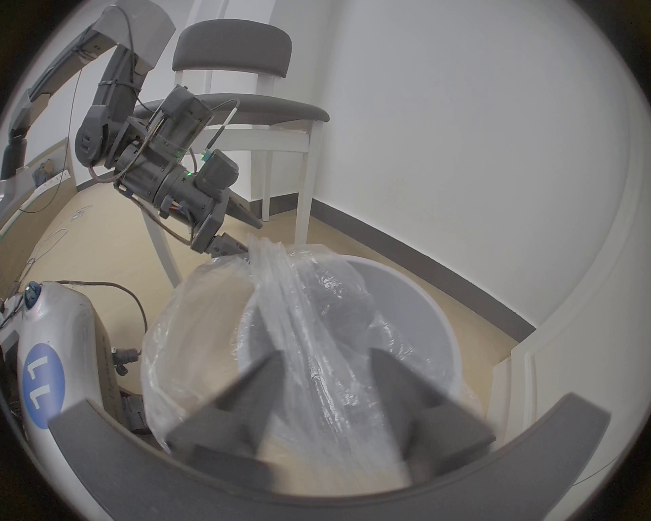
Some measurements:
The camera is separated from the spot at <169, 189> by 13 centimetres.
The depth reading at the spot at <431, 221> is 53 centimetres.
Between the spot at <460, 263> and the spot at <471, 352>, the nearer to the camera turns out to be the spot at <471, 352>.
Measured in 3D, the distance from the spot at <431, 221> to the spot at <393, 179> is 20 centimetres.
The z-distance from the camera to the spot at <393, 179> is 56 centimetres.
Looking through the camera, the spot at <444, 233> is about 52 centimetres away.
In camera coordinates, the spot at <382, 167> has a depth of 57 centimetres.
